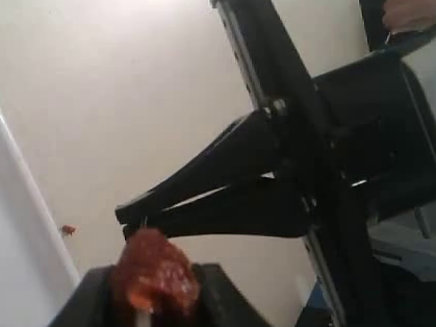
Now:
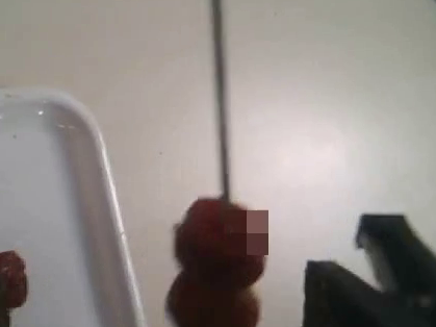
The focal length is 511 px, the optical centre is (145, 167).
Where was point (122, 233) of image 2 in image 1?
out of view
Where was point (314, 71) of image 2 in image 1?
out of view
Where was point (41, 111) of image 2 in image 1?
out of view
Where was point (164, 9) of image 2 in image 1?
out of view
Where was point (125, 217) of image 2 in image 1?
out of view
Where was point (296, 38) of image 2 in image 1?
out of view
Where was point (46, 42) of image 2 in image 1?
out of view
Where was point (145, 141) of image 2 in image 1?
out of view
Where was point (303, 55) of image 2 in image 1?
out of view
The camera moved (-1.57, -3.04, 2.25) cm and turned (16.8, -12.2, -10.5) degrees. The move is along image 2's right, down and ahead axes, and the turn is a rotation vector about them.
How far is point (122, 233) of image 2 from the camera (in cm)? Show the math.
Match in image 1: out of view, so can't triangulate
Depth by eye ≈ 25.8 cm
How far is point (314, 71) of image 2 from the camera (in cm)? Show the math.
Match in image 1: out of view, so can't triangulate
Depth by eye ≈ 40.6 cm
